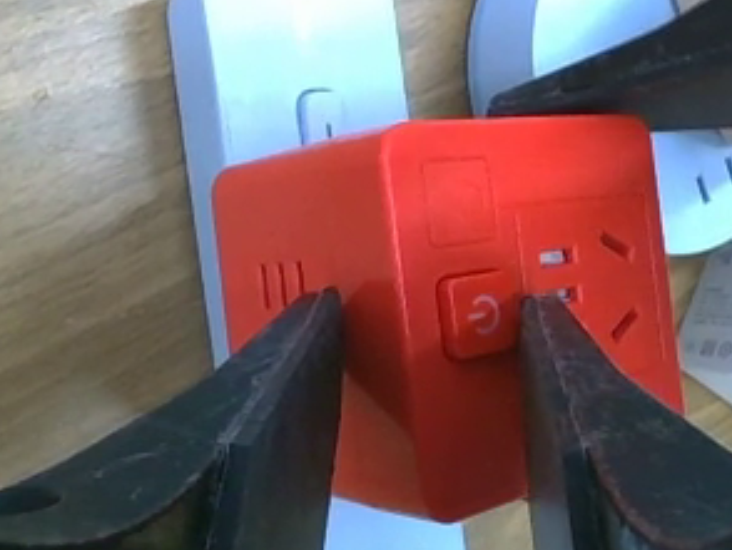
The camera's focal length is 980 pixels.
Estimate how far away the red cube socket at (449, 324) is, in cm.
14.5
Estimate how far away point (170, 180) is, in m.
0.21
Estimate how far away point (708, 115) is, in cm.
18.0
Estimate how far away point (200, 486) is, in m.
0.08
